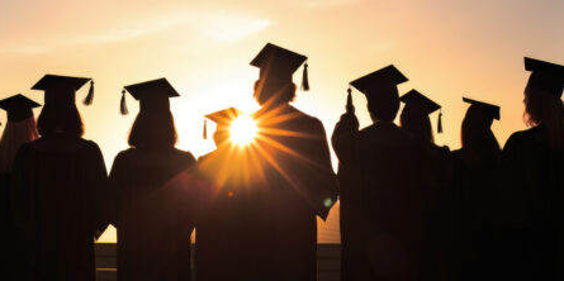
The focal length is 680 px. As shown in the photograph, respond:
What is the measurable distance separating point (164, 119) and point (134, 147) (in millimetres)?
312

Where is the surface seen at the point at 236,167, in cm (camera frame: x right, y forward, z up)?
(-33, 485, -20)

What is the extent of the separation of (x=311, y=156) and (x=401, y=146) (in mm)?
730

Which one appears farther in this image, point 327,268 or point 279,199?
point 327,268

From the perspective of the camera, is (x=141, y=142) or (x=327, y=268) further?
(x=327, y=268)

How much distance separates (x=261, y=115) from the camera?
4.76 metres

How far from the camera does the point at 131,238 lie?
16.4 feet

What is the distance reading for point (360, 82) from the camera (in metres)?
5.32

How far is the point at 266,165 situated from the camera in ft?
15.6

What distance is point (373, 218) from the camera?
493 cm

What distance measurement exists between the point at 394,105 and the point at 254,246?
4.78ft

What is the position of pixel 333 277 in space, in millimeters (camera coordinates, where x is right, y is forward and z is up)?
(1202, 15877, -3194)

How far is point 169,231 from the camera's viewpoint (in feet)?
16.6

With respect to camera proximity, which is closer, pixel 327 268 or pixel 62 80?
pixel 62 80

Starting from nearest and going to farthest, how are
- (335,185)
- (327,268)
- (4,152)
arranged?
1. (335,185)
2. (4,152)
3. (327,268)

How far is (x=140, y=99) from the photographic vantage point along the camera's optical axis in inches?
206

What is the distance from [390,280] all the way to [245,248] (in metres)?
1.06

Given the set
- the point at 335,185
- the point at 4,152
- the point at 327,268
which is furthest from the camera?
the point at 327,268

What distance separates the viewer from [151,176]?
5.00 meters

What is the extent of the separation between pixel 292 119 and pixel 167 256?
1.40m

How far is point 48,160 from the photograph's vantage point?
5.02m

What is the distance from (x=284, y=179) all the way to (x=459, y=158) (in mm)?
1997

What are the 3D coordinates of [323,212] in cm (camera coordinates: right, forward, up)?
(28, 464, -49)
